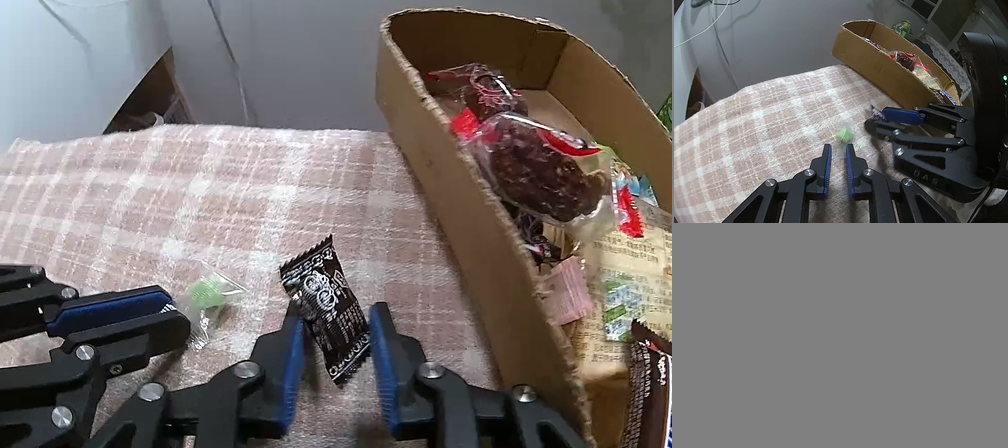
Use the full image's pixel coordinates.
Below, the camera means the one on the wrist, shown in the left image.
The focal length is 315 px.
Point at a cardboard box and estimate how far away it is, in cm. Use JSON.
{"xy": [455, 194], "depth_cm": 10.5}
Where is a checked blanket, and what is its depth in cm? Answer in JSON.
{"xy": [129, 194], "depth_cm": 15.8}
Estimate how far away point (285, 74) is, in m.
0.56
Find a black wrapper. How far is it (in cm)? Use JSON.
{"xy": [328, 312], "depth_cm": 11.6}
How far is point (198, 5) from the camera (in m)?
0.42
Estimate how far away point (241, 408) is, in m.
0.07
